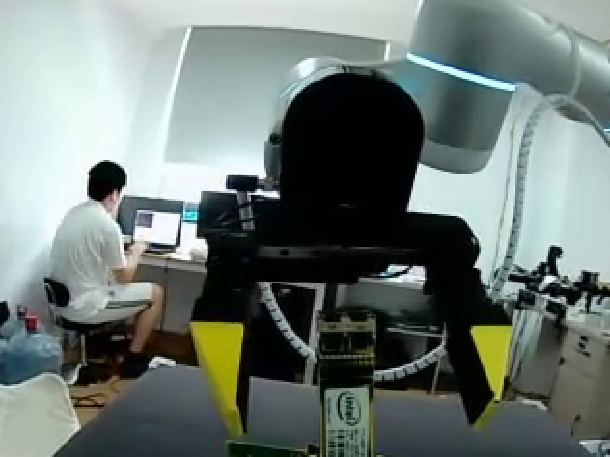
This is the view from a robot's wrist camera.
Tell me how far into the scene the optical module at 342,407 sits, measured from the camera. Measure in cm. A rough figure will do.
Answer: 10 cm.
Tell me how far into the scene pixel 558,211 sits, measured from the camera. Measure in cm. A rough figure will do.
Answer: 271 cm.
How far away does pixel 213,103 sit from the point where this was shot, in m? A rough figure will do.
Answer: 3.09 m.
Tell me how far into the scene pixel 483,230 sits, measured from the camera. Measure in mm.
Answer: 2821 mm.
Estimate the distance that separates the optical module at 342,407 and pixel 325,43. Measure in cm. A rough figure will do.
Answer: 327 cm.
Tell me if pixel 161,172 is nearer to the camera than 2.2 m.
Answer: Nope.
